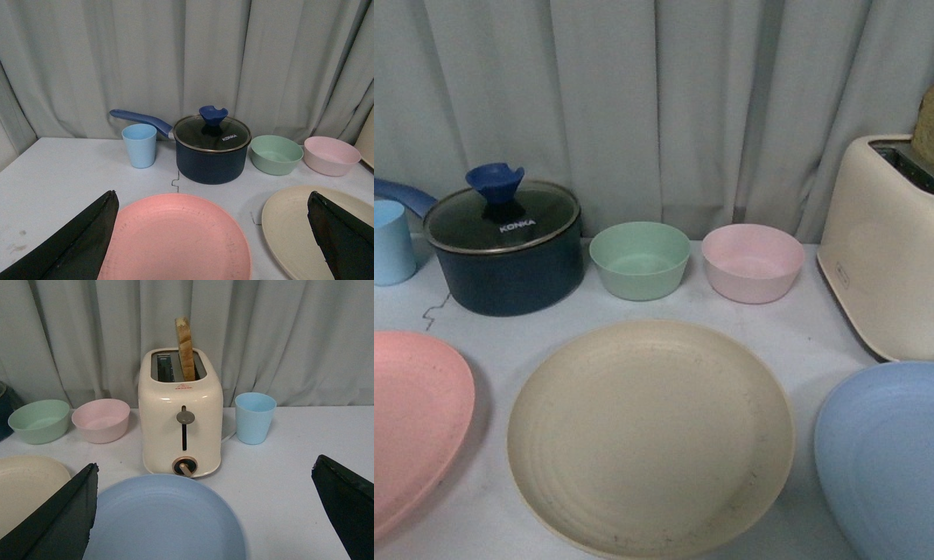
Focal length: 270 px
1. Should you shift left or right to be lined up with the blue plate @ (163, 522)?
left
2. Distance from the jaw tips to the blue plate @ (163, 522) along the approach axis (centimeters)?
15.8
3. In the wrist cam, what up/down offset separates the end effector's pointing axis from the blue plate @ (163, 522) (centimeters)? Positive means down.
25.3
